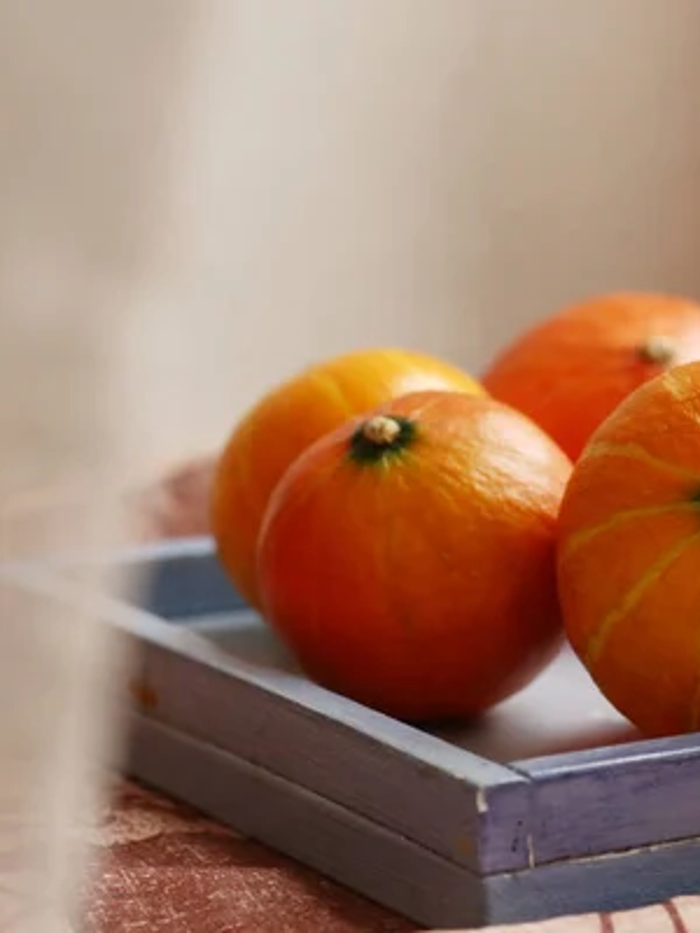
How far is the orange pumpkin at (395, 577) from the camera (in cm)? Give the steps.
Edges: (417, 391), (417, 722)
Real span ≈ 10.6 cm
Apparent span = 722 − 391 = 331 px
Focal length ≈ 3710 px
Depth = focal length × real span ÷ apparent span = 3710 × 10.6 ÷ 331 = 118.8 cm
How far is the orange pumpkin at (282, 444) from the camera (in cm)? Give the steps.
Edges: (233, 586), (462, 370)
Real span ≈ 10.9 cm
Apparent span = √((462 − 233)² + (586 − 370)²) = 315 px
Depth = focal length × real span ÷ apparent span = 3710 × 10.9 ÷ 315 = 128.4 cm
